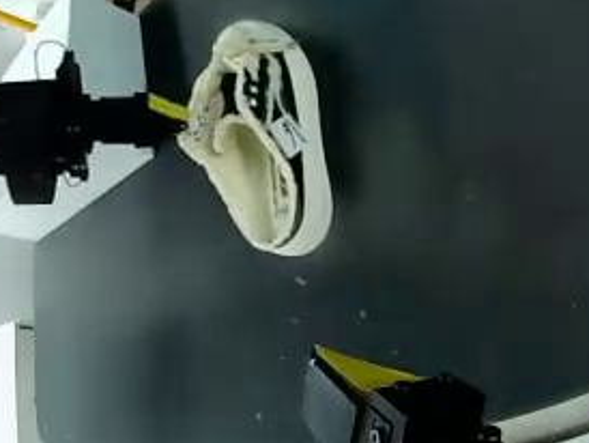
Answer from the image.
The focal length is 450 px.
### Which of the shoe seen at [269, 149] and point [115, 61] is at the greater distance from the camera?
point [115, 61]

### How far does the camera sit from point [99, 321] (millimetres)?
599 millimetres

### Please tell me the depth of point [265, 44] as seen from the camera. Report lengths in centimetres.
39.7 centimetres

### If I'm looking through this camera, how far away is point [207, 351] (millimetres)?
472 millimetres

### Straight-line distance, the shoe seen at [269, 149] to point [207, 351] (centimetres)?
23.4 centimetres

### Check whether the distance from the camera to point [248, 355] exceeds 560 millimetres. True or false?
false

